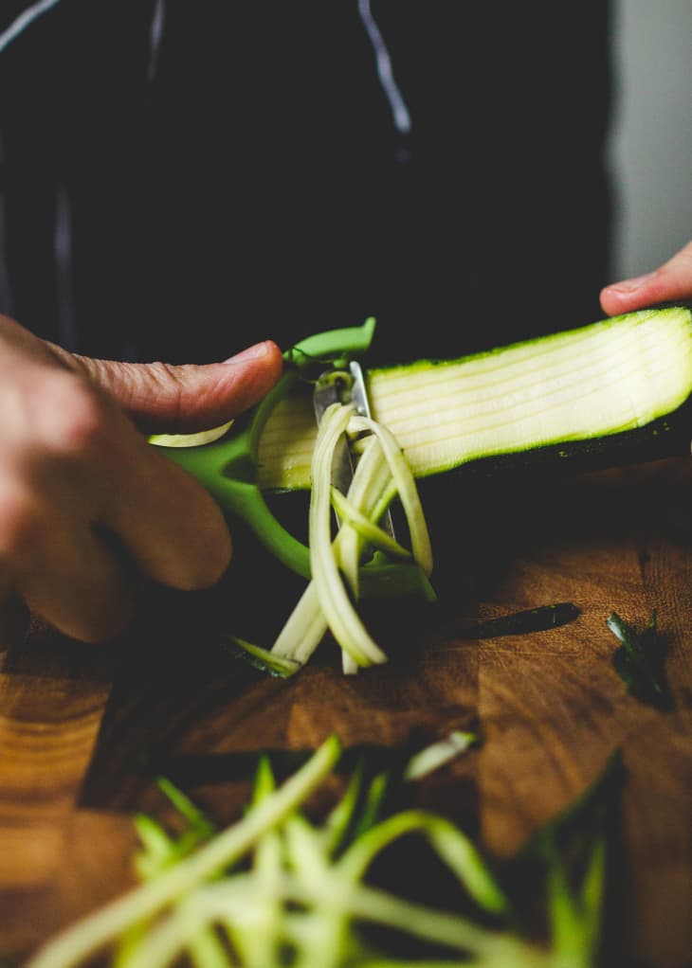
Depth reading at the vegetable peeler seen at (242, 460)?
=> About 32.2 cm
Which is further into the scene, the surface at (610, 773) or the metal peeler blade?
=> The metal peeler blade
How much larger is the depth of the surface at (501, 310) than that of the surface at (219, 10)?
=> About 6.1 cm
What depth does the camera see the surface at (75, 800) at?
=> About 28.3 cm
